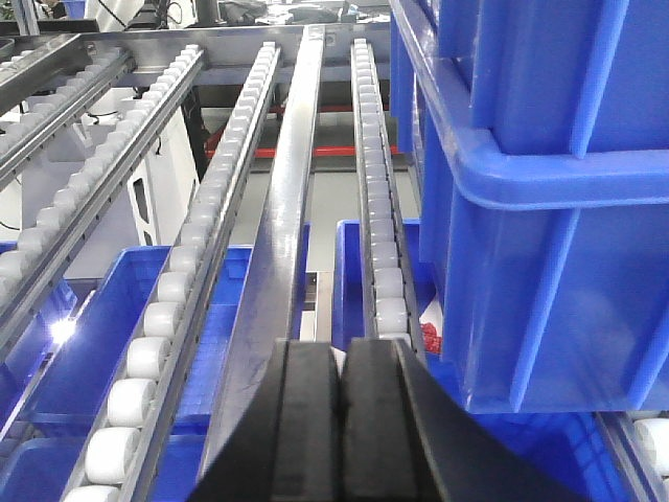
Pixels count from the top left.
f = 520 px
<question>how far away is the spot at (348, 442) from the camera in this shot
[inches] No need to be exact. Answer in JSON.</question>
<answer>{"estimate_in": 3}</answer>
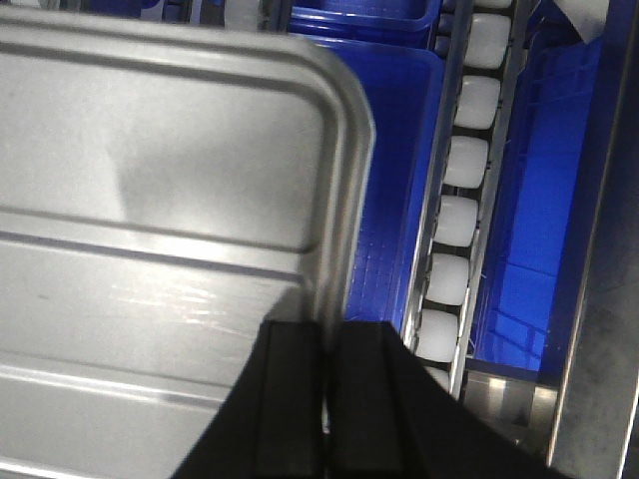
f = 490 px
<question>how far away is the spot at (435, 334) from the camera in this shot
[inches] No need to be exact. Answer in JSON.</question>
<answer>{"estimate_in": 11}</answer>
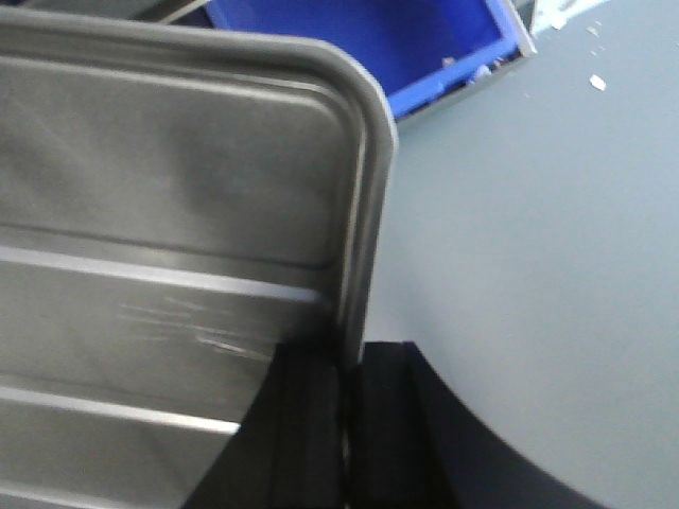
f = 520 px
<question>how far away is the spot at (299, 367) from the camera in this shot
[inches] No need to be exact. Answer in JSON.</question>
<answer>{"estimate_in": 4}</answer>
